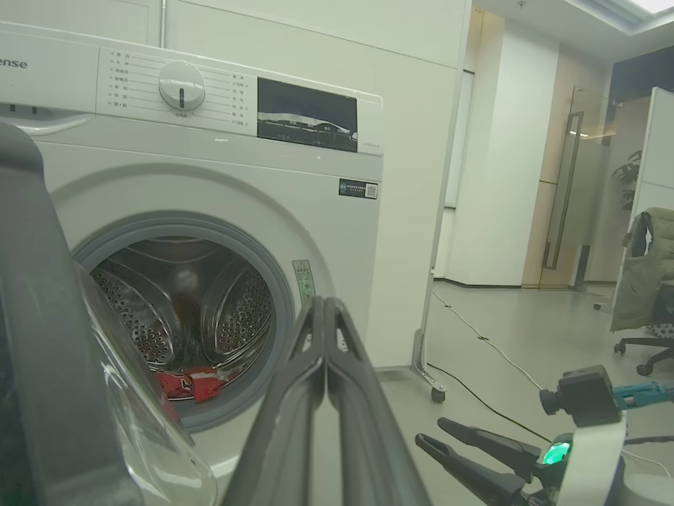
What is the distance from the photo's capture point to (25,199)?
0.116 meters

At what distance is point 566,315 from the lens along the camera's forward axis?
2825 mm

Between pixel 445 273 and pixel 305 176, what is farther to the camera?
pixel 445 273

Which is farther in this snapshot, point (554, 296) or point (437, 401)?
point (554, 296)

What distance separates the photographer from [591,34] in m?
3.341

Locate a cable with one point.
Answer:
(503,354)

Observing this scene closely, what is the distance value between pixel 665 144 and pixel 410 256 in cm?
322.5

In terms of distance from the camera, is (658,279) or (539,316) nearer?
(658,279)

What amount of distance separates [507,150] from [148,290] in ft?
11.401

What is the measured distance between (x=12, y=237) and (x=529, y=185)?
403.3cm

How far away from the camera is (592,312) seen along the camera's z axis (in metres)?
3.060

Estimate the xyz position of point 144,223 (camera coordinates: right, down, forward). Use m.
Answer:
(-0.243, -0.036, 0.419)

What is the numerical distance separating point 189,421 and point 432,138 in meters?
1.087

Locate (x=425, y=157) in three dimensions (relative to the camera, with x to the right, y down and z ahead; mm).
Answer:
(297, -320, 1184)

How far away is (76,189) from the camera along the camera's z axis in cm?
37.9

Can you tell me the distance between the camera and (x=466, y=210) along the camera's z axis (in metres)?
3.421

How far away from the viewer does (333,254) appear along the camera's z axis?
19.77 inches

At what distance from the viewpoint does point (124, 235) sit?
41.3 centimetres
